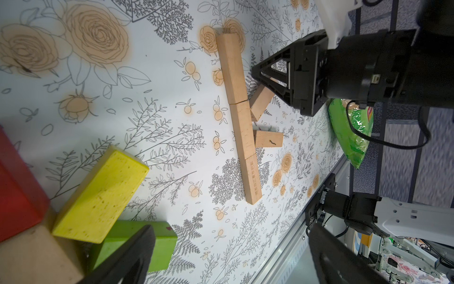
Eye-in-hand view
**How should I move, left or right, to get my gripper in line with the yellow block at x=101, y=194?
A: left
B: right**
A: left

